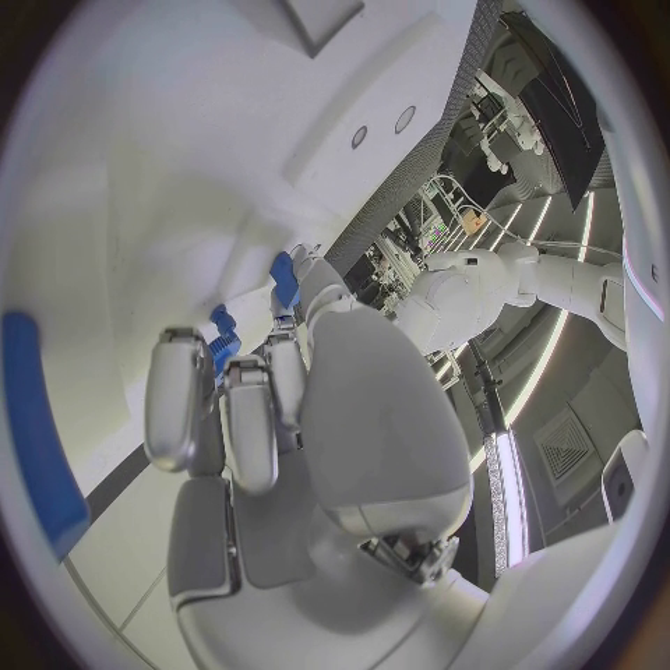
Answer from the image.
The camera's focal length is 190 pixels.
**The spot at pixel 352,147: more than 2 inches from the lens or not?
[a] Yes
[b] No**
[a]

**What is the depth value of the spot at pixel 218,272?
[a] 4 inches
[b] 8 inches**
[a]

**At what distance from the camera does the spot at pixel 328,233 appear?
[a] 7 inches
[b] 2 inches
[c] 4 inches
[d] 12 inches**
[a]

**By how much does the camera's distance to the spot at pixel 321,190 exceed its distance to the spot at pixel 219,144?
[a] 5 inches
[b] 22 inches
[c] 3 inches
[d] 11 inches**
[c]

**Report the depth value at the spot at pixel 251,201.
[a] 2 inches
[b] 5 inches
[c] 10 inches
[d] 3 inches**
[d]

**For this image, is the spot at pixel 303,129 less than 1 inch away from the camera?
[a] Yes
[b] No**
[b]

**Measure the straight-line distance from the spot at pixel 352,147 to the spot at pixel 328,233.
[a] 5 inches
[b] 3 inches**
[b]

